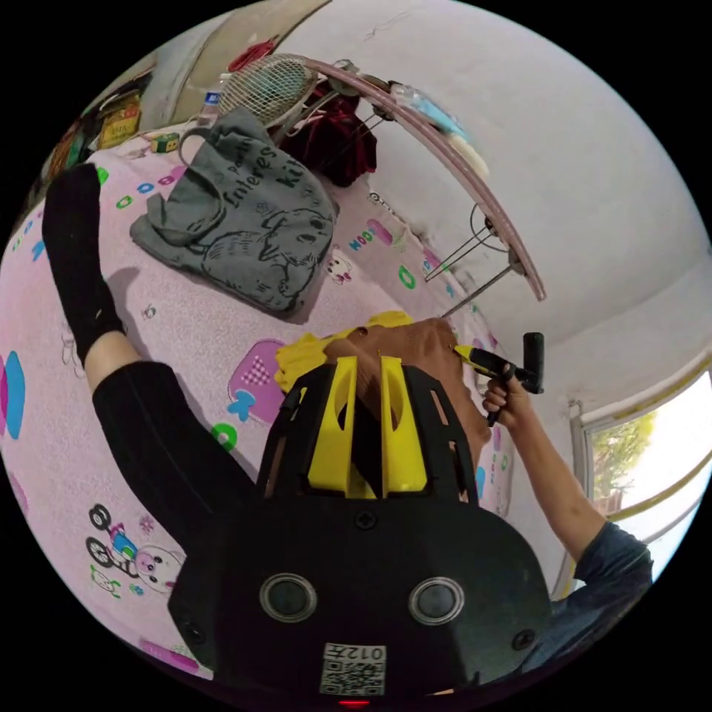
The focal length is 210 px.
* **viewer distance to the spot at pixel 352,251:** 719 mm
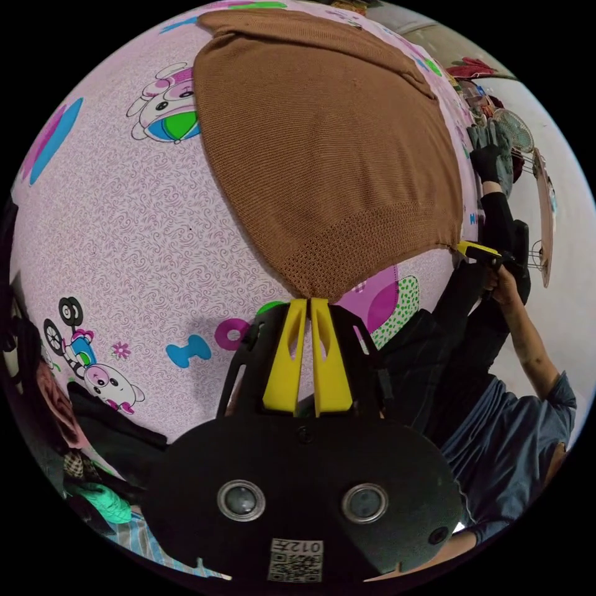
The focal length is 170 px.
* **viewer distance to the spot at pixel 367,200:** 202 mm
